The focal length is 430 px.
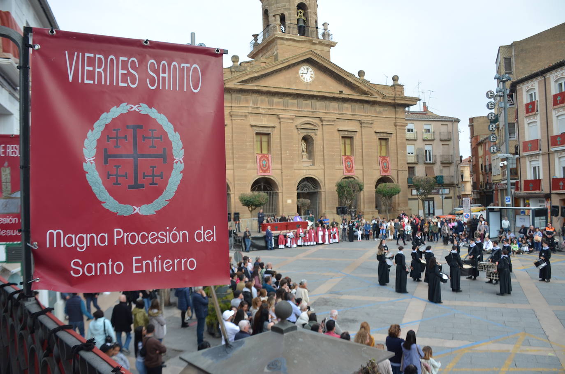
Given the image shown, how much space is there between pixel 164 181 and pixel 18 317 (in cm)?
163

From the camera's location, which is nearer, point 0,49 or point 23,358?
point 23,358

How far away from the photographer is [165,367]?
9.16 metres

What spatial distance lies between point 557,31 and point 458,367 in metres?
39.1

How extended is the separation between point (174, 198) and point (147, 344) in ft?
15.9

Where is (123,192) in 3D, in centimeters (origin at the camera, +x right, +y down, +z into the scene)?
(-126, 4, 341)

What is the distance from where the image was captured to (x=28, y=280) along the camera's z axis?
316cm

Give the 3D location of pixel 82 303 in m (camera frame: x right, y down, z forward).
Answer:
(-4.48, 2.61, 9.59)

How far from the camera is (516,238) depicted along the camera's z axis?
2384 cm

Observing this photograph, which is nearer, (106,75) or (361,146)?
(106,75)

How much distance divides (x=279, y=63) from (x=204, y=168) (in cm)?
3507

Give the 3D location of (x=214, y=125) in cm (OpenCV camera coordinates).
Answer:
(-58, -53, 366)

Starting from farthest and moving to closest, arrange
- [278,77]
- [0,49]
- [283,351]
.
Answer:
[278,77], [0,49], [283,351]

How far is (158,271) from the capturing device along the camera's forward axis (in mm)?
3480

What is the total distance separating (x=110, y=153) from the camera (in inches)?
133

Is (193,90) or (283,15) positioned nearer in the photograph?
(193,90)

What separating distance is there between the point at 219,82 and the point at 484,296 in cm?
1404

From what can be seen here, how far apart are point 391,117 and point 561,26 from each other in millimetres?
16040

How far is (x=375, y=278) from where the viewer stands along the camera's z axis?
58.7 ft

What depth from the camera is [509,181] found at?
26.6 meters

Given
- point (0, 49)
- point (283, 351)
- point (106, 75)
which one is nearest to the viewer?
point (283, 351)

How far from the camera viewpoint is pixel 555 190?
3175 centimetres

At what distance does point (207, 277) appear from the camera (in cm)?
355
